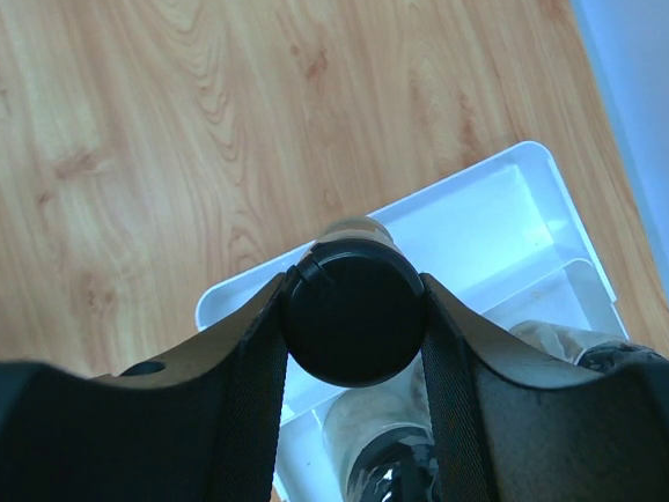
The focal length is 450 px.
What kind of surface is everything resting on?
A light wood-grain surface.
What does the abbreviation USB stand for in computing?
Universal Serial Bus.
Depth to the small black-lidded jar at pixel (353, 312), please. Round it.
Roughly 12 cm
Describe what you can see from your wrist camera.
My two dark gripper fingers are holding a container with a round black lid. Below it is a white divided tray with more black-lidded containers in it, on a wood-grain surface. Part of another pale object shows at the upper right edge.
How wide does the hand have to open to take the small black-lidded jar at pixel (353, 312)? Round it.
Roughly 4 cm
